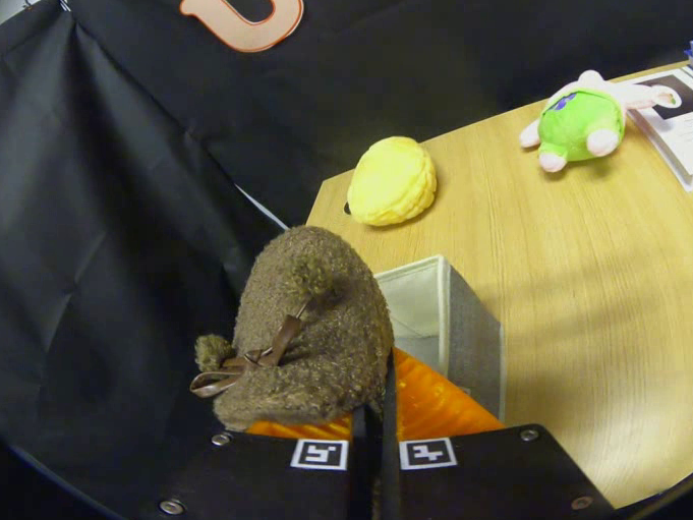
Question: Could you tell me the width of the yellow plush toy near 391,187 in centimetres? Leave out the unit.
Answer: 13.7

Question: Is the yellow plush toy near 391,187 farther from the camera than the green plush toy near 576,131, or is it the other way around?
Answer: yellow plush toy

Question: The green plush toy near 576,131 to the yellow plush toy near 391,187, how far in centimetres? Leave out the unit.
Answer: 28.6

